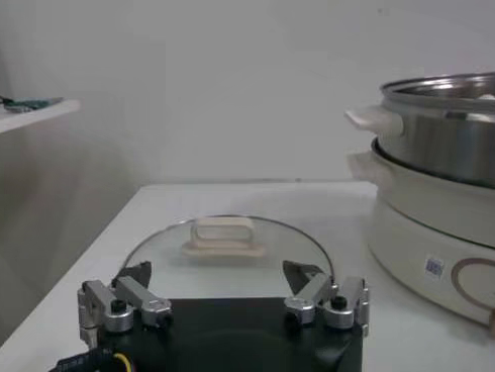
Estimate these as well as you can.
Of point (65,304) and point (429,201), point (429,201) is higher.
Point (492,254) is 4 inches above the table.
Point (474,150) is 7 inches above the table.
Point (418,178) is 6 inches above the table.
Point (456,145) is 7 inches above the table.
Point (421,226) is 4 inches above the table.
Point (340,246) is 0 inches above the table.
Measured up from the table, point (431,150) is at 7 inches.
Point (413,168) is 6 inches above the table.
